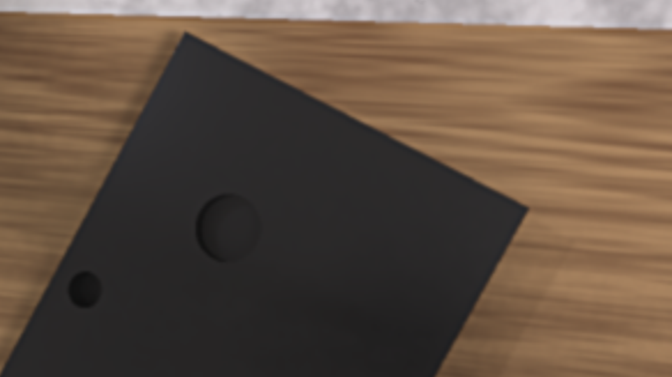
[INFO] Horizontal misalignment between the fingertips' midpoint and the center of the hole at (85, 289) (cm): 9.1cm
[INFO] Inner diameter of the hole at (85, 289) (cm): 1.3cm
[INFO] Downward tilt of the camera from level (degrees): 81 deg
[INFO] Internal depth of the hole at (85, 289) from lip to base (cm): 0.8cm
